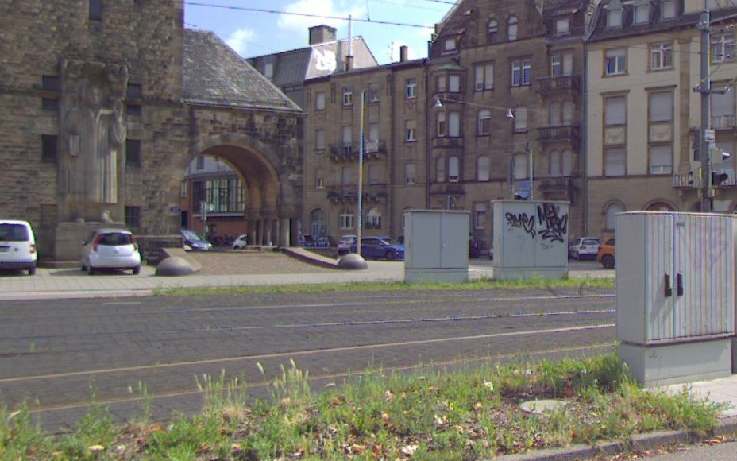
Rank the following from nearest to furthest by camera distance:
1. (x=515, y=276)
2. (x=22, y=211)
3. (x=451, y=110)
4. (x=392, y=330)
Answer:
(x=392, y=330) → (x=515, y=276) → (x=22, y=211) → (x=451, y=110)

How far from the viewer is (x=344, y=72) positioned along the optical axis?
2853 inches

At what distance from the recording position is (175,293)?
51.5ft

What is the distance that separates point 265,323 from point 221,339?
5.00 feet

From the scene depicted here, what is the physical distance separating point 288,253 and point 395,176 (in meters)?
34.4

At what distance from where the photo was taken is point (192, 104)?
35.7 metres

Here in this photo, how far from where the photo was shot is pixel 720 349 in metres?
6.78

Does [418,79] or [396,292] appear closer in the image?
[396,292]

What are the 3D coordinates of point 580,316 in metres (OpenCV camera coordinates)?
(3.15, 1.23, 11.25)

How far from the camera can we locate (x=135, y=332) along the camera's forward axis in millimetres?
9940

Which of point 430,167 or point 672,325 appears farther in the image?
point 430,167

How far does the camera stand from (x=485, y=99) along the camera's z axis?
6232 centimetres

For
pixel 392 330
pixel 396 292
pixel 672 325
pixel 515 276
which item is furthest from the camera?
pixel 515 276

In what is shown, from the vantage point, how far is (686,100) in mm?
50962

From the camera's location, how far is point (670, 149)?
5165 cm

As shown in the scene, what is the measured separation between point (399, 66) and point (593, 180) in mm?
21392

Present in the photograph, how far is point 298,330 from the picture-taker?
33.1 ft

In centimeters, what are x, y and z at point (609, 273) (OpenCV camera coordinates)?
(212, 36, 667)

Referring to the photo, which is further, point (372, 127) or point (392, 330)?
point (372, 127)

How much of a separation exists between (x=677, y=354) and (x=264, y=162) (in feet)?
107

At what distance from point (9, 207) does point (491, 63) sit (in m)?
39.3

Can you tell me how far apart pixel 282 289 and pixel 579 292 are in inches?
242

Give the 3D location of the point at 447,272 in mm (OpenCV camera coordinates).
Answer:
(2018, 1010, 19621)
